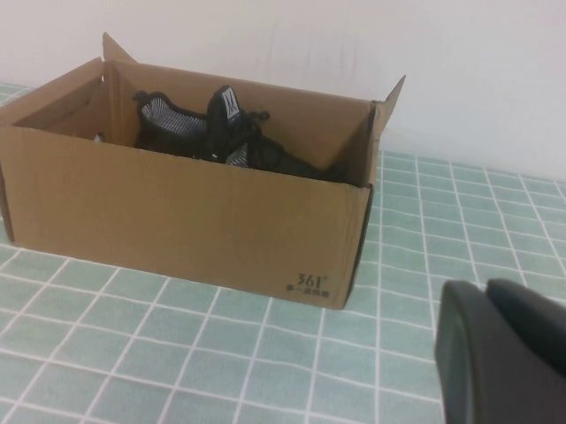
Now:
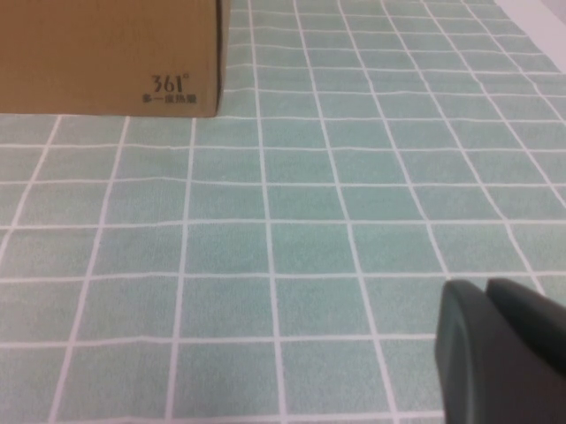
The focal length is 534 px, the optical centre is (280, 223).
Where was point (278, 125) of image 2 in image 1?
[394, 329]
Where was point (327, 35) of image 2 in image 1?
[447, 243]
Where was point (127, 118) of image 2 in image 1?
[271, 299]
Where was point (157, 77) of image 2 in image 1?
[302, 274]
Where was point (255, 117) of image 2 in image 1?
[375, 317]
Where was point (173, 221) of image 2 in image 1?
[298, 410]
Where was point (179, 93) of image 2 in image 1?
[316, 288]
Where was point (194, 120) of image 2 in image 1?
[323, 310]
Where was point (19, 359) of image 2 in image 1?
out of view
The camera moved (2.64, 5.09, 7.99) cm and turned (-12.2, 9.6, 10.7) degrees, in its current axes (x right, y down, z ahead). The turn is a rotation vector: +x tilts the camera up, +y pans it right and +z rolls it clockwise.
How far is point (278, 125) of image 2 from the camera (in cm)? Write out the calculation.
Same point in image 1: (394, 329)
Lens distortion: small
Corrected for the turn = (394, 329) rotated by (12.2, -9.6, -10.7) degrees = (309, 199)
Disparity in y = 199 − 125 = 74 px
Pixels from centre = 199 − 223 = -24 px
Depth = (focal length × move down − pixels from centre × move ahead) / disparity = (534 × 5.09 − (-24) × 7.99) / 74 = (2718.06 − (-191.76)) / 74 = 2909.82 / 74 = 39.3 cm
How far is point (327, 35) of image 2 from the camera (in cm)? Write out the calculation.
Same point in image 1: (447, 243)
Lens distortion: small
Corrected for the turn = (447, 243) rotated by (12.2, -9.6, -10.7) degrees = (346, 107)
Disparity in y = 107 − 35 = 72 px
Pixels from centre = 107 − 223 = -116 px
Depth = (focal length × move down − pixels from centre × move ahead) / disparity = (534 × 5.09 − (-116) × 7.99) / 72 = (2718.06 − (-926.84)) / 72 = 3644.9 / 72 = 50.6 cm
